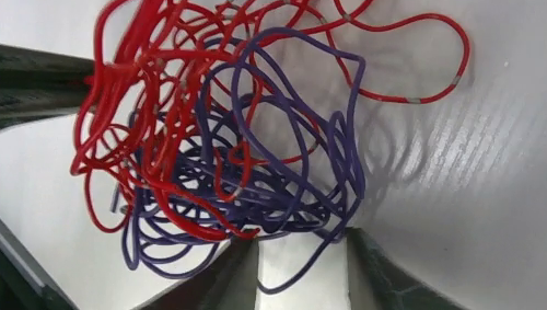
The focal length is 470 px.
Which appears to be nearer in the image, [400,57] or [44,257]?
[400,57]

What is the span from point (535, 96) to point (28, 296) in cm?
31.3

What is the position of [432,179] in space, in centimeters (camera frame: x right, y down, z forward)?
(4.6, 0.7, 13.3)

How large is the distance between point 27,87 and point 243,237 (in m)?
0.067

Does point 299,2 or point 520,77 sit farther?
point 299,2

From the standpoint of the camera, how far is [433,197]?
0.134 meters

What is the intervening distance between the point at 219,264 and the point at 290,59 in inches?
3.11

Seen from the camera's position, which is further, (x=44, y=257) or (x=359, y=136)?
(x=44, y=257)

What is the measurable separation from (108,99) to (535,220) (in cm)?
11.7

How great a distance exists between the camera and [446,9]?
126 millimetres

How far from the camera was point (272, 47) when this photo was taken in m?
0.165

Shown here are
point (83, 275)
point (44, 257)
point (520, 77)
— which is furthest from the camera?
point (44, 257)

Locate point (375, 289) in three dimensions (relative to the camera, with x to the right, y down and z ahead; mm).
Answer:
(21, 27, 92)

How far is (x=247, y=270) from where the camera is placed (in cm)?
12.2

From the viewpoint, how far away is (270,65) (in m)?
0.150

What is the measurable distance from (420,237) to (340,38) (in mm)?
66

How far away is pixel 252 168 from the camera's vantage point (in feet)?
0.462

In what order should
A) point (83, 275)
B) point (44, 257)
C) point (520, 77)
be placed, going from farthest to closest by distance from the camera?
point (44, 257)
point (83, 275)
point (520, 77)

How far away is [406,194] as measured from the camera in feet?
0.457

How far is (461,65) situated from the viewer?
0.125 metres

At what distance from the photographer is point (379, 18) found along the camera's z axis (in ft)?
0.457

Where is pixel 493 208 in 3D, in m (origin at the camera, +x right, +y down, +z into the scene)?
(0.060, 0.014, 0.123)
